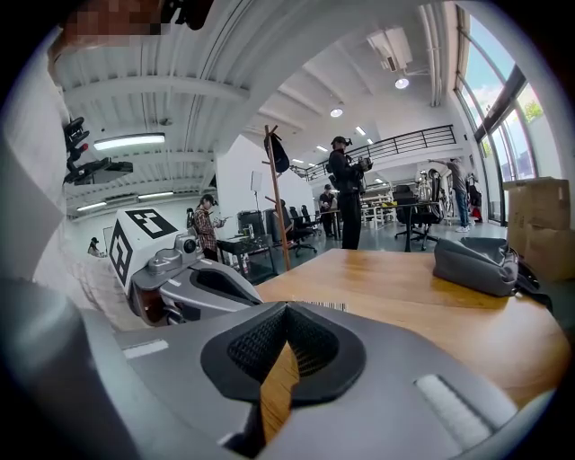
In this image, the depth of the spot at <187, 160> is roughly 94.5 in.
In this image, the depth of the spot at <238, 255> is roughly 58.3 in.
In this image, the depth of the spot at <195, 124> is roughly 66.1 in.
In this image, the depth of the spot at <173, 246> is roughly 5.4 in.
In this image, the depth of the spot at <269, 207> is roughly 147.4 in.
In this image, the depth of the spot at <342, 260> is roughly 28.0 in.
